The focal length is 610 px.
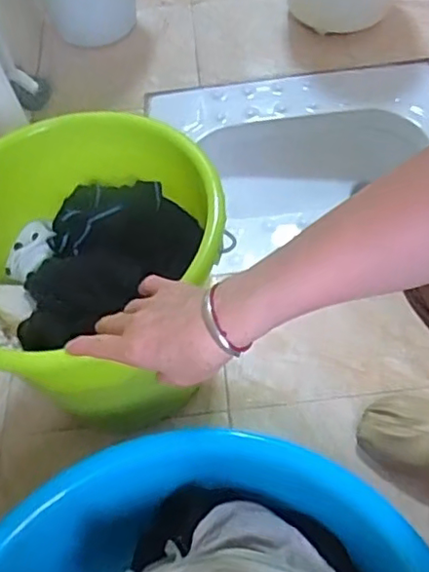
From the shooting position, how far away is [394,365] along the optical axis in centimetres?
82.0

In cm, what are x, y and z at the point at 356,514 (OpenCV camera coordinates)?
(13.6, 21.7, 60.4)

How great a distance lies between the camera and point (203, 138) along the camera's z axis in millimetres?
1102

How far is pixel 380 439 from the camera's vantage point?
28.98 inches

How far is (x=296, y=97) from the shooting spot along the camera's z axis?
3.588 feet

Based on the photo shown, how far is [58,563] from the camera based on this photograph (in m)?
0.671

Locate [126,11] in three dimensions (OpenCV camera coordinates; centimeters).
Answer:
(-17.6, -54.7, 117.1)

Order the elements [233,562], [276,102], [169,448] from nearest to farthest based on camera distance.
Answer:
[233,562]
[169,448]
[276,102]

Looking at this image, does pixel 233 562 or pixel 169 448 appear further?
pixel 169 448

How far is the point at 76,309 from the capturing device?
676 mm

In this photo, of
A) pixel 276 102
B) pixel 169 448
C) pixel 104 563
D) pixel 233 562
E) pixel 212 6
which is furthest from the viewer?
pixel 212 6

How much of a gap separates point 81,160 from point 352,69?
2.080ft

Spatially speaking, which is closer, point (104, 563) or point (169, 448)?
point (169, 448)

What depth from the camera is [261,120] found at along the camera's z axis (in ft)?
3.553

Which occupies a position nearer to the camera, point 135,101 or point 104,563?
point 104,563

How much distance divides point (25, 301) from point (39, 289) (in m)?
0.023

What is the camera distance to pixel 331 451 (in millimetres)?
782

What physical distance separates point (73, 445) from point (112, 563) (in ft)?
0.604

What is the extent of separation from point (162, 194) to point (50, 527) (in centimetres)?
38.5

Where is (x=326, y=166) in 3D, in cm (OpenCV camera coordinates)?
(21.0, -22.6, 112.4)

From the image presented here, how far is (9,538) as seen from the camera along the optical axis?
2.051 feet

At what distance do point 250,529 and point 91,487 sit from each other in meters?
0.163

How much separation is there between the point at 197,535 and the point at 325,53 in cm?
89.6
